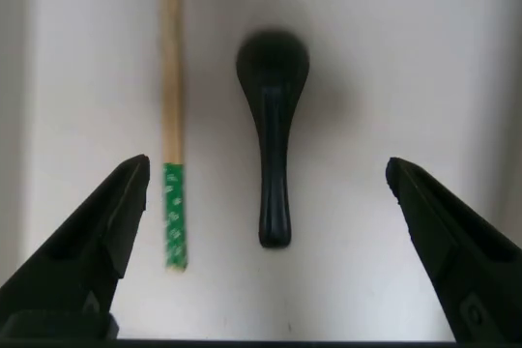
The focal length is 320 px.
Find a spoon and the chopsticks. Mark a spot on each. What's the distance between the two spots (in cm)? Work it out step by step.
Spoon: pixel (271, 145), depth ≈ 21.3 cm
Chopsticks: pixel (171, 145), depth ≈ 23.1 cm
Offset in the image plane ≈ 7.1 cm
Depth offset = 23.1 − 21.3 = 1.8 cm
Distance = √(offset in the image plane² + depth offset²) = √(7.1² + 1.8²) = 7.3 cm
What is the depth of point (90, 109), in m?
0.235
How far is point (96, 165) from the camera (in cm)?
23.7
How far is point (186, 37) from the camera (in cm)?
21.9
